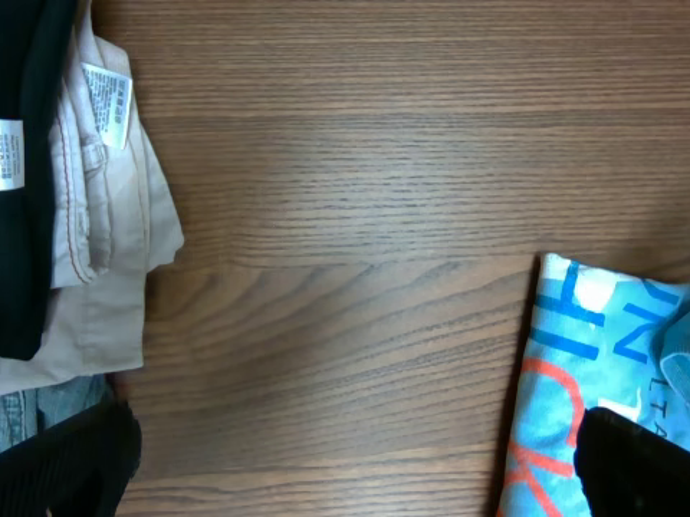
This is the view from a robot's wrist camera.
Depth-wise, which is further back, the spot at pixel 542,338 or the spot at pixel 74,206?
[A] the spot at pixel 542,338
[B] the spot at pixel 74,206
A

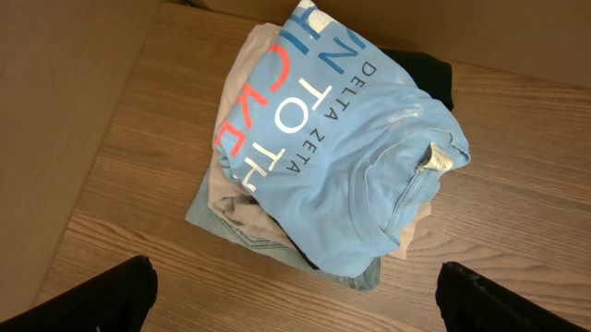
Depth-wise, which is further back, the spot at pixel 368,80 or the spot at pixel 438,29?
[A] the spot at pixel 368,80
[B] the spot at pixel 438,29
B

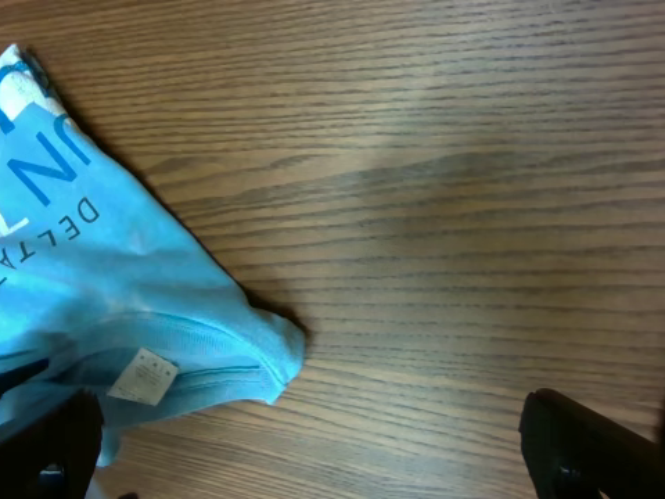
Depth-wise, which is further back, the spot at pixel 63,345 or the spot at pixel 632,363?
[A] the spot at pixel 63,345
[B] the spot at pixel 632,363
A

